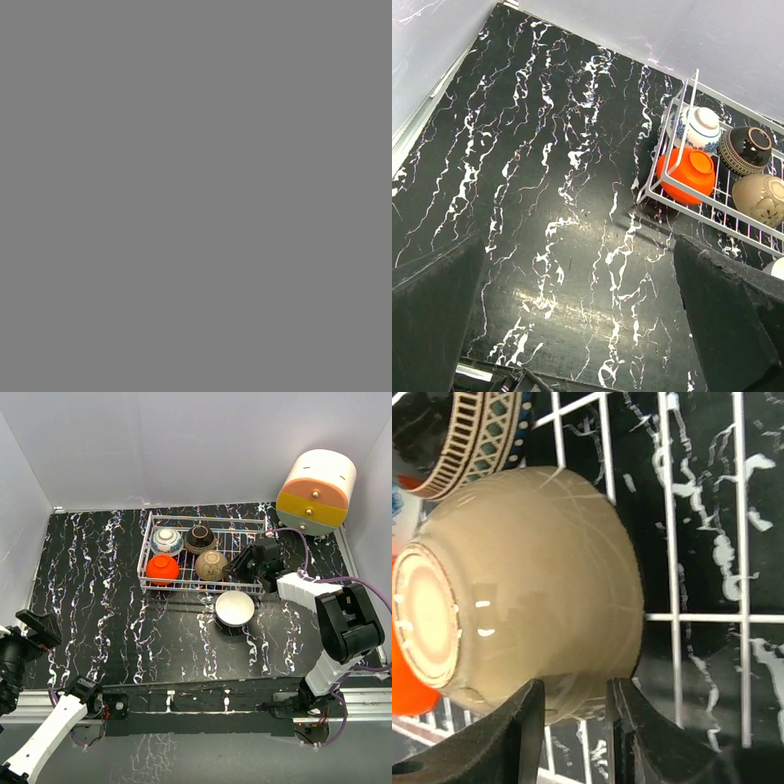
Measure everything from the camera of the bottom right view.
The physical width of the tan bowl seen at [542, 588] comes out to 101 millimetres.
